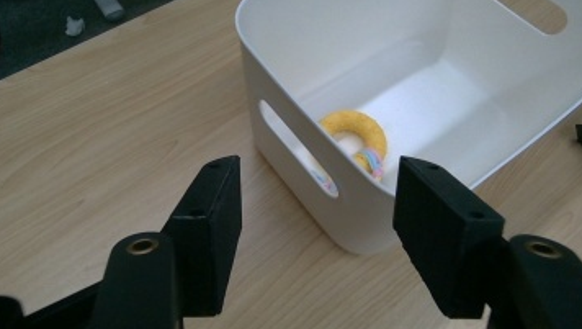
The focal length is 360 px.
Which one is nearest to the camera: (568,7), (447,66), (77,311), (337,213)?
(77,311)

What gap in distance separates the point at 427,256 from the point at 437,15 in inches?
14.38

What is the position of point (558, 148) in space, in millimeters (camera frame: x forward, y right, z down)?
(373, 279, -17)

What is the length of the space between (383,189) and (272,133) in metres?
0.115

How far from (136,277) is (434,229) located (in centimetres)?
6.4

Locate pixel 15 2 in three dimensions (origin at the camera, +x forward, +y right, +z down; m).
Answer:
(1.289, -1.023, -0.602)

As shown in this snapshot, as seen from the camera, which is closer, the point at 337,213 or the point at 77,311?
the point at 77,311

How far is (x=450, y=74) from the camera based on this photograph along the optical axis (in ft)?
1.311

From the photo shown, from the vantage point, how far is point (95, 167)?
330 millimetres

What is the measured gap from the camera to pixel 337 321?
28.4cm

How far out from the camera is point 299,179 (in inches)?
10.75

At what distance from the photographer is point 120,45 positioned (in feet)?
1.310

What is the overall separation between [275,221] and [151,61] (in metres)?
0.230

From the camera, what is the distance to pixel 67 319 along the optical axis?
6.2 centimetres

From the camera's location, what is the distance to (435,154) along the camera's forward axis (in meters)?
0.355

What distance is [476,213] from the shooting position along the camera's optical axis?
0.244 feet

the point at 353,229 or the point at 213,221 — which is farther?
the point at 353,229

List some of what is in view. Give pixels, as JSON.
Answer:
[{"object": "yellow ring", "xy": [355, 131]}]
